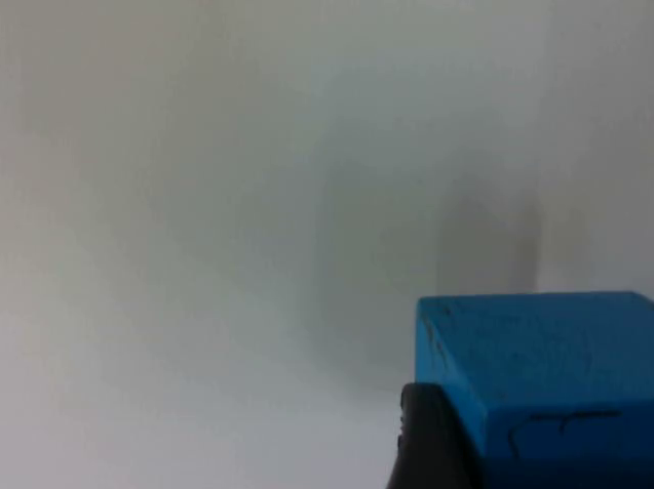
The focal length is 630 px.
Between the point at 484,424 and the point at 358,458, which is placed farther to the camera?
the point at 358,458

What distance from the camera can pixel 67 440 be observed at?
164mm

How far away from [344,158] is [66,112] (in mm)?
65

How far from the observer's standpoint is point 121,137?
14.9cm

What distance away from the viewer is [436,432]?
0.306ft

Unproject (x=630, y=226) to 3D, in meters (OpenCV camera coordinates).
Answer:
(0.081, -0.005, 0.170)

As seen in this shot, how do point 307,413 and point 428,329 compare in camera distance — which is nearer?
point 428,329

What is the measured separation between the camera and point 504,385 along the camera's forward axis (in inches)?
3.77

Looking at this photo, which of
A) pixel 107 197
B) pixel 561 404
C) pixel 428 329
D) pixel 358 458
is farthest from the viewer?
pixel 358 458

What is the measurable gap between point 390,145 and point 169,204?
5.6cm

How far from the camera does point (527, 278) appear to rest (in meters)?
0.17

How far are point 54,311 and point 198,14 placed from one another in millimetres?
79

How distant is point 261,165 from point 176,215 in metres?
0.02

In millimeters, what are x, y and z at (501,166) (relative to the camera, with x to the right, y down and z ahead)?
(45, -20, 162)

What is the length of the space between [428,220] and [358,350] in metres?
0.04

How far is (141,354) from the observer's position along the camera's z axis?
161 millimetres

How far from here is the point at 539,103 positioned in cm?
15.9

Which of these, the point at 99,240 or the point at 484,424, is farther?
the point at 99,240

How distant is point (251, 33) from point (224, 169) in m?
0.03

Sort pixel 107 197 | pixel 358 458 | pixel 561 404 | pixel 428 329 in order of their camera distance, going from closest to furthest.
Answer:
1. pixel 561 404
2. pixel 428 329
3. pixel 107 197
4. pixel 358 458

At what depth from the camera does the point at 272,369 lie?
167mm

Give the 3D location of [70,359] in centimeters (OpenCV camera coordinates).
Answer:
(-6.4, 2.9, 15.9)

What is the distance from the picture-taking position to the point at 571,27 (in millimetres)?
156
